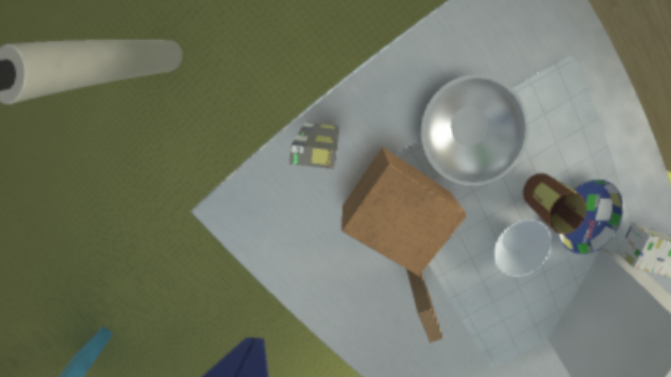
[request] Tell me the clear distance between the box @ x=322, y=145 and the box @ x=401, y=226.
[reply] 5 cm.
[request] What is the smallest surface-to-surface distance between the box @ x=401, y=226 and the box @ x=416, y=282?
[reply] 3 cm.
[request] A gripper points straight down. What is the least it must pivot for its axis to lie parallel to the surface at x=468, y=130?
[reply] 90°.
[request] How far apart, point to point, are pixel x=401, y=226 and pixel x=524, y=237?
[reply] 21 cm.
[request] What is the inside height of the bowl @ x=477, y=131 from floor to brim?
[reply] 3 cm.
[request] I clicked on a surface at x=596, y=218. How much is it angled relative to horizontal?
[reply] 0°.
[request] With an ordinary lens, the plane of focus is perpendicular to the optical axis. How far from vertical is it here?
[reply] 71°.
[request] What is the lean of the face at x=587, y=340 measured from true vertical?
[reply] 0°.
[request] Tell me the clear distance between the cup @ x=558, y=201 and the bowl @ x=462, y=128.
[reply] 5 cm.
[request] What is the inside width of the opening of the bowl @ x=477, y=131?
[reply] 13 cm.
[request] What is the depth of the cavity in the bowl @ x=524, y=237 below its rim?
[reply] 3 cm.
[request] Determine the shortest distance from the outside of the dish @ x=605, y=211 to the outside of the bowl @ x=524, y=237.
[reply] 3 cm.
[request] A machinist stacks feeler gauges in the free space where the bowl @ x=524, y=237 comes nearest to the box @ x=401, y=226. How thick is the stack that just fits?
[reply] 8 cm.
